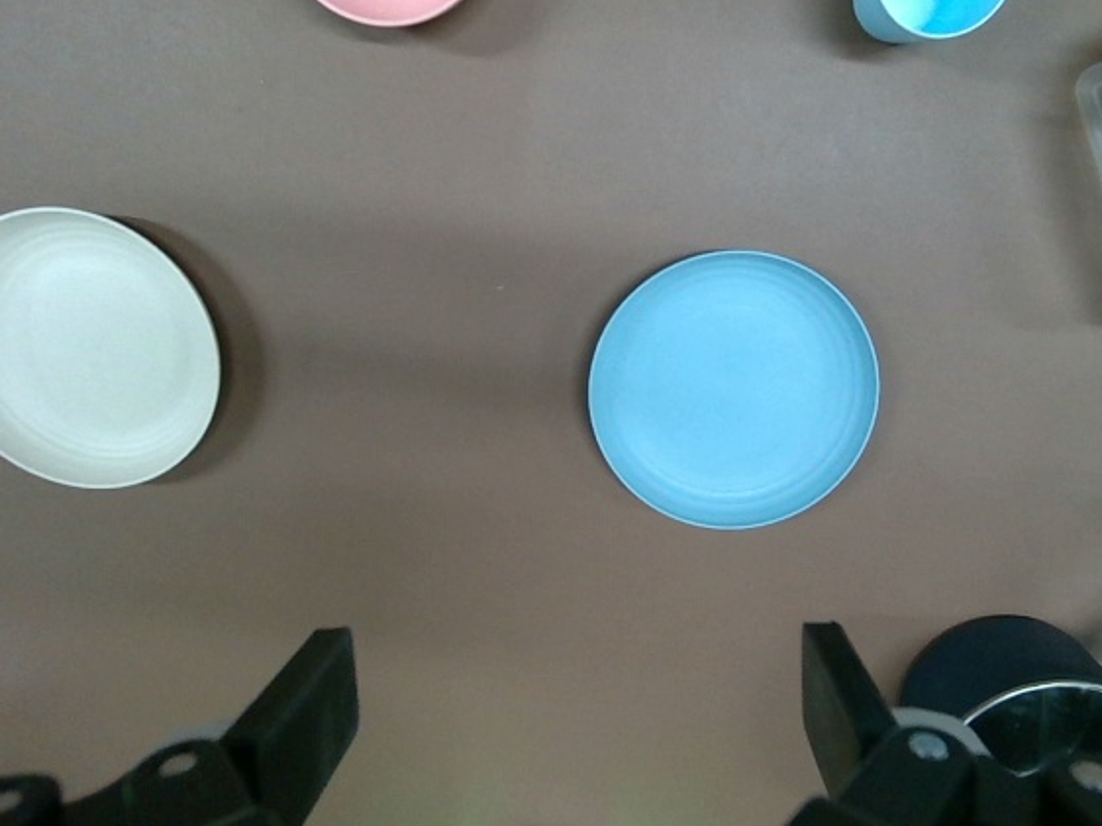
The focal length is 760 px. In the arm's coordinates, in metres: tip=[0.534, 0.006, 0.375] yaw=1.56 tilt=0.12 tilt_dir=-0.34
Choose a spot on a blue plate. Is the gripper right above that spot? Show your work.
Blue plate: at (734, 383)
Going straight down, the gripper lands at: (632, 321)
Gap right in the image ≈ 0.073 m
Gap up in the image ≈ -0.046 m
Image right, in the arm's axes = (cos(yaw), sin(yaw)) = (cos(1.56), sin(1.56)) = (0.011, 1.000)
Image up, in the arm's axes = (-sin(yaw), cos(yaw)) = (-1.000, 0.011)
Move = gap right × image right + gap up × image up = 0.073 × (0.011, 1.000) + (-0.046) × (-1.000, 0.011) = (0.047, 0.072) m
Goal = tip + move = (0.534, 0.006) + (0.047, 0.072) = (0.581, 0.078) m
Length of the move = √(0.047² + 0.072²) = 0.086 m
Lined up (within 0.02 m)? 0.086 ≥ 0.02, so no
